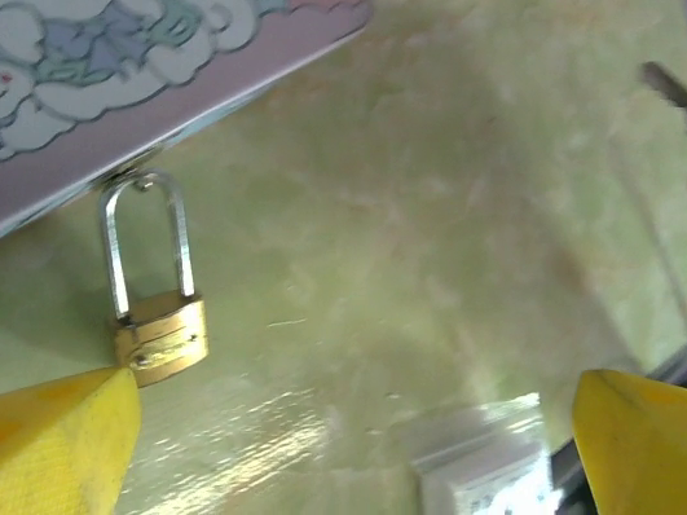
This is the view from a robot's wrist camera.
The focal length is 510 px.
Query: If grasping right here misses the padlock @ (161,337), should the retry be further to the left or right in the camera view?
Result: left
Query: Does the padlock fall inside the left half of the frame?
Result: yes
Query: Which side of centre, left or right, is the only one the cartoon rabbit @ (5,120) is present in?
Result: left
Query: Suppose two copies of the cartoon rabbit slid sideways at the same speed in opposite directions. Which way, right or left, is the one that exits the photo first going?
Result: left
